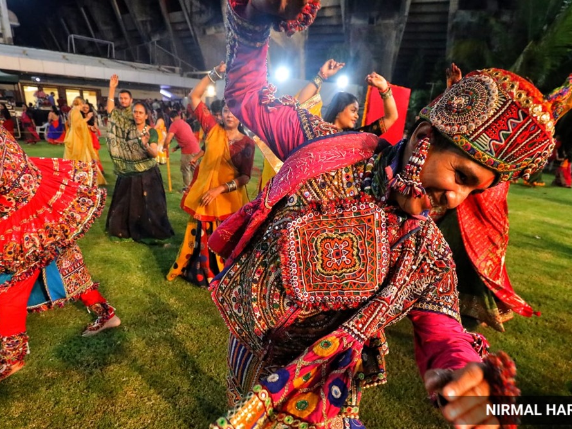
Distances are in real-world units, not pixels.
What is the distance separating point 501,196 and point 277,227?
2.78 m

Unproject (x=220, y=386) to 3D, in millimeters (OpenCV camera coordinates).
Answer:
(-524, 1363, 2719)

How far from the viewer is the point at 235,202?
4.00 meters

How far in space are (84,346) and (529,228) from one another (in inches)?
339

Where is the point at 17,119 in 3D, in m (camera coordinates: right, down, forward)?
(-14.06, -4.95, 17.48)

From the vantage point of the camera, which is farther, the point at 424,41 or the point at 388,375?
the point at 424,41

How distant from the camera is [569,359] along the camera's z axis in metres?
3.43

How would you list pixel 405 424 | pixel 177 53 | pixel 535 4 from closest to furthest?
pixel 405 424 < pixel 535 4 < pixel 177 53

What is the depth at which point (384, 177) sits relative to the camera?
1149 mm

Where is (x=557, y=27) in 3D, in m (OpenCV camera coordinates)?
(8.89, -6.15, 11.82)

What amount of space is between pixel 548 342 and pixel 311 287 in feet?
12.4

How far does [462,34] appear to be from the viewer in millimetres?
21626

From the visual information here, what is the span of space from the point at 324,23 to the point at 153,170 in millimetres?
22927

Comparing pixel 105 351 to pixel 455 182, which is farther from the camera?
pixel 105 351

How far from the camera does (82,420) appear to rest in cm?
231

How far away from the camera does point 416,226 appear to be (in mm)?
1188

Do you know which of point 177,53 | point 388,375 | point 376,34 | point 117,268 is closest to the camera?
point 388,375

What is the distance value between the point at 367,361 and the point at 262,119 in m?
0.99

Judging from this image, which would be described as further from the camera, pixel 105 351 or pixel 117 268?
pixel 117 268

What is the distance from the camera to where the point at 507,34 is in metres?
14.7

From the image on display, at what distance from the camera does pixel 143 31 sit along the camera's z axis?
29.6m

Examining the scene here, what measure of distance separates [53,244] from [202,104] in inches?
108

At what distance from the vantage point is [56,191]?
2.65 m
